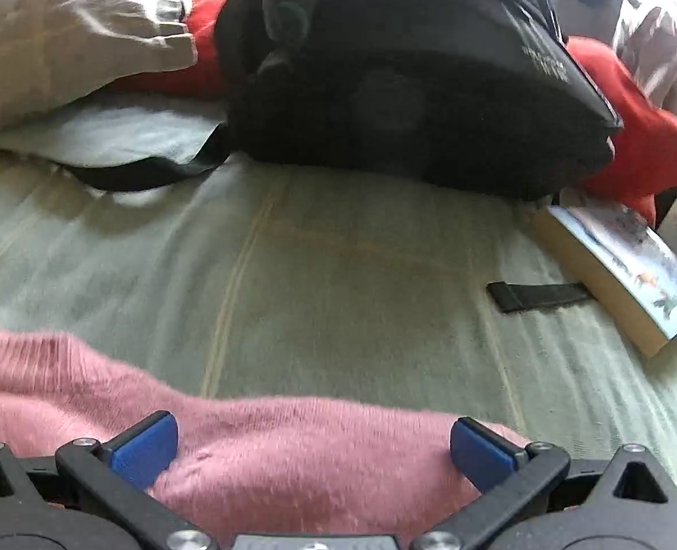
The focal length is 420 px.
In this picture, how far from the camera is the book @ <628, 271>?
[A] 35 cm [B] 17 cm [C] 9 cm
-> A
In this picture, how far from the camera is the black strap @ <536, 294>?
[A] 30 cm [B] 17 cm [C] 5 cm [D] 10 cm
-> A
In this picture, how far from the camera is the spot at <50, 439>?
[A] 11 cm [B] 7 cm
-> A
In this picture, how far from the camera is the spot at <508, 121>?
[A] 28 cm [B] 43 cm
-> A
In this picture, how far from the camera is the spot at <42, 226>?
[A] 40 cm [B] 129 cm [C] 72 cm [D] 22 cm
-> D
